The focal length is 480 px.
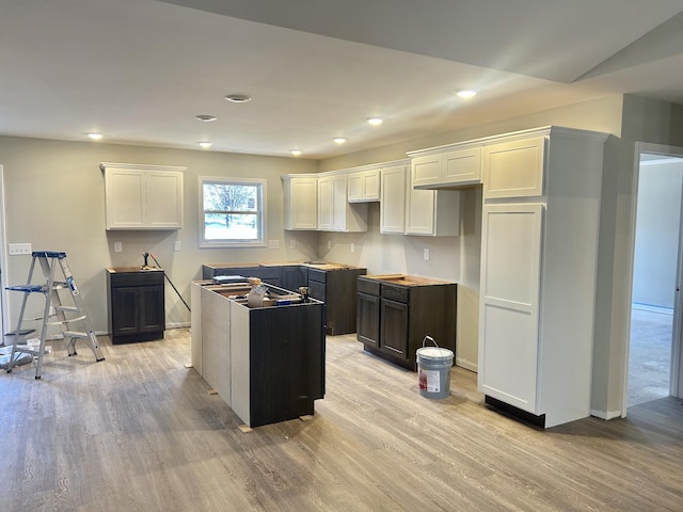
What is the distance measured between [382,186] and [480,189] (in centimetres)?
131

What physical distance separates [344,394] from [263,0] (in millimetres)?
3160

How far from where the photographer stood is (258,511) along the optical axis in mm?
2498

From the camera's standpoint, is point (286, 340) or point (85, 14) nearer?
point (85, 14)

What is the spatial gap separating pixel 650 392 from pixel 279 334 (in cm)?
343

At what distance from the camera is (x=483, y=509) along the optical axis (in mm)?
2527

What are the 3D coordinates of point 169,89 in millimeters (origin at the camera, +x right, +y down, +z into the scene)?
(-1281, -1241, 3559)

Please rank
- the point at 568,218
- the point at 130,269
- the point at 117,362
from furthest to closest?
the point at 130,269 > the point at 117,362 > the point at 568,218

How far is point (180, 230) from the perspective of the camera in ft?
21.9

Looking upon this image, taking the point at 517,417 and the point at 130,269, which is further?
the point at 130,269

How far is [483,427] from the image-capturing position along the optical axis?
3.57m

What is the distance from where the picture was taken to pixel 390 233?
5.61 metres

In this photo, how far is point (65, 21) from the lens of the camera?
236 centimetres

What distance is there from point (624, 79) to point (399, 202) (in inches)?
103

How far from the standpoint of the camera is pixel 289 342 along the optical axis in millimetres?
3598

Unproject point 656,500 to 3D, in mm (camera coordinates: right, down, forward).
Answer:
(1730, 1344, 2627)

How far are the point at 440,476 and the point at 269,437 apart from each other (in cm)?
121

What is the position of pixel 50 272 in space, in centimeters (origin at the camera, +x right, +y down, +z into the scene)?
(-296, 17, 488)

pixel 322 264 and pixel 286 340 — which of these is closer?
pixel 286 340

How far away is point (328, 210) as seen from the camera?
6832mm

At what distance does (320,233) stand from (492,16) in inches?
213

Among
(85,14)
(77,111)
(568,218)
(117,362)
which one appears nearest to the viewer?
(85,14)

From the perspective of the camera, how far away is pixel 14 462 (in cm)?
299
